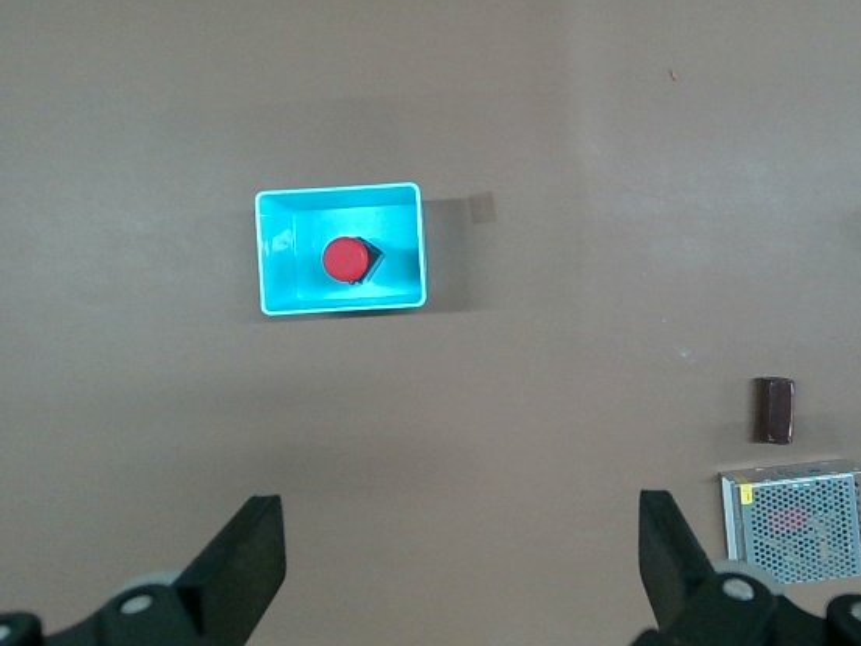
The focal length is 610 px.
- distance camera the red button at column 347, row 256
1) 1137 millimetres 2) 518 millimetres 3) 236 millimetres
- 2
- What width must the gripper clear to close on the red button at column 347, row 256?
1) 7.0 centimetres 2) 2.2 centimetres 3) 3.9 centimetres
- 3
